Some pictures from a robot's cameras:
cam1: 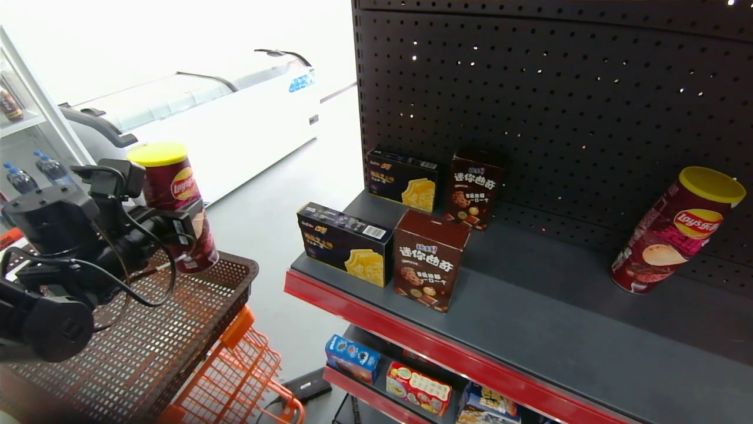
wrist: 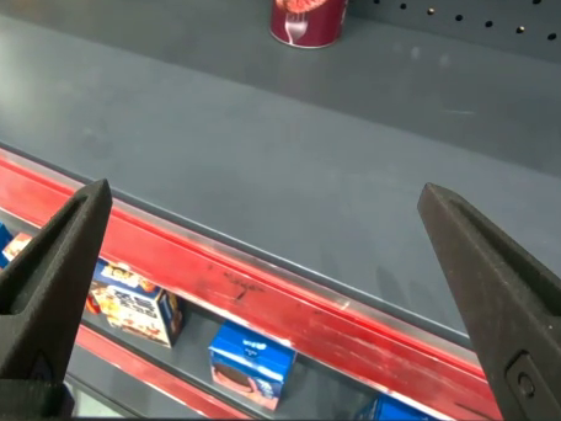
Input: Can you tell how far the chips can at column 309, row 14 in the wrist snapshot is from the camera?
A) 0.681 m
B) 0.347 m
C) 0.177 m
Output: B)
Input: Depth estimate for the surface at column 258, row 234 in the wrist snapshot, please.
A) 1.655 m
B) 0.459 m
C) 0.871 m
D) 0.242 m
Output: D)
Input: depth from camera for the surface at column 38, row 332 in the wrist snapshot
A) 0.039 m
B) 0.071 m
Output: B)
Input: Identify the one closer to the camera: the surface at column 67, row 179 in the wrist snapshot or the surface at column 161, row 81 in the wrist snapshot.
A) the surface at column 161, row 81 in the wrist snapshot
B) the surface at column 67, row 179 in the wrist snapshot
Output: B)
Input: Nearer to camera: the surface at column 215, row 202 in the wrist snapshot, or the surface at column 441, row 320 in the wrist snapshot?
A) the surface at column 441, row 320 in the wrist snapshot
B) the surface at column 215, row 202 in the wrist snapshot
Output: A)
